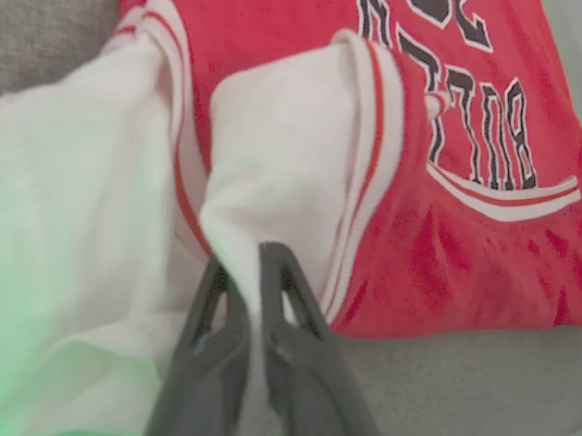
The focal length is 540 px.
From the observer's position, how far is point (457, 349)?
0.228m

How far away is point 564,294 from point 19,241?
0.841 ft

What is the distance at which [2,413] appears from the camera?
3.53 inches

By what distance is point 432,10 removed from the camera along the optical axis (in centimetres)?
24.5

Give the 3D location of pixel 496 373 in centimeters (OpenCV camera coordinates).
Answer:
(9.2, 7.0, 25.2)

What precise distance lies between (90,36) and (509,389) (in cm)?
23.7

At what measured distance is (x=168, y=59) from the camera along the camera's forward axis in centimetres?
11.7

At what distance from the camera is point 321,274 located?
11.2 centimetres

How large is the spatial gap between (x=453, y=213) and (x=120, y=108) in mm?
137

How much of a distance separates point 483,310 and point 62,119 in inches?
6.97

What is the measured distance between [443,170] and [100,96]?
0.154 metres

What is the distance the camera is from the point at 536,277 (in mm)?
252

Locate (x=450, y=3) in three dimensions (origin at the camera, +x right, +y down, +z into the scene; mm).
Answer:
(78, -105, 261)

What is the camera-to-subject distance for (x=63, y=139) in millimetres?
95

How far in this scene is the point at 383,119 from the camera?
11.3 centimetres

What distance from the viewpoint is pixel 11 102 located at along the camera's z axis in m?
0.093

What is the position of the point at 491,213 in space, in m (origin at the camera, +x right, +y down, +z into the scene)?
(0.088, -0.002, 0.242)
